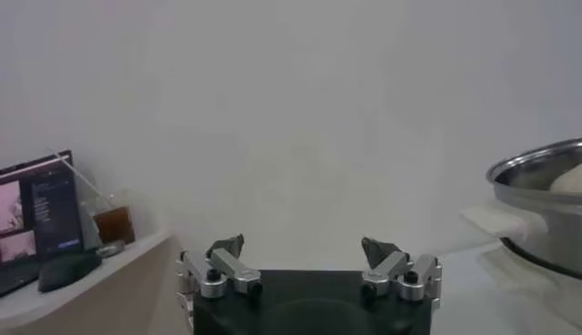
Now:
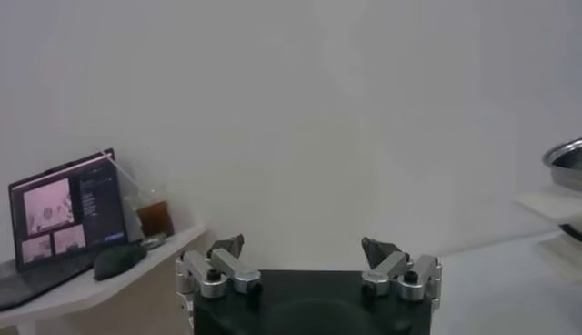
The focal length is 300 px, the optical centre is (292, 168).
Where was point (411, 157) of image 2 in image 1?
[374, 167]
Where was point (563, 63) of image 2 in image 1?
[512, 83]
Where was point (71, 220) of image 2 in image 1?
[18, 226]
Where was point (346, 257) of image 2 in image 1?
[310, 264]
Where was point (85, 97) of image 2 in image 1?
[40, 95]
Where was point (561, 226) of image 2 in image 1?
[502, 238]
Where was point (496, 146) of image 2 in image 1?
[453, 158]
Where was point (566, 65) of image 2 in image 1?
[514, 85]
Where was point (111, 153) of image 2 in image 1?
[68, 155]
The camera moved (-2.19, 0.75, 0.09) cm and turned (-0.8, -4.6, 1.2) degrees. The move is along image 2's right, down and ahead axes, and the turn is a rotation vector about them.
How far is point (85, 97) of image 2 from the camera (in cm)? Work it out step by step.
Match in image 1: (40, 95)
Lens distortion: small
Without the rotation = (40, 95) rotated by (0.8, 4.6, -1.2) degrees = (76, 100)
Parallax in x = 76 − 85 = -9 px, too small to triangulate
Depth ≈ 77.6 cm
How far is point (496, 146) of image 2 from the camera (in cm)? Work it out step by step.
Match in image 1: (453, 158)
Lens distortion: small
Without the rotation = (453, 158) rotated by (0.8, 4.6, -1.2) degrees = (485, 149)
Parallax in x = 485 − 496 = -11 px
Pixels from centre = 485 − 292 = 193 px
Depth = (focal length × move right − pixels from centre × move ahead) / parallax = (300 × (-2.19) − 193 × 0.09) / (-11) = (-657 − 17.37) / (-11) = -674.37 / (-11) = 61.3 cm
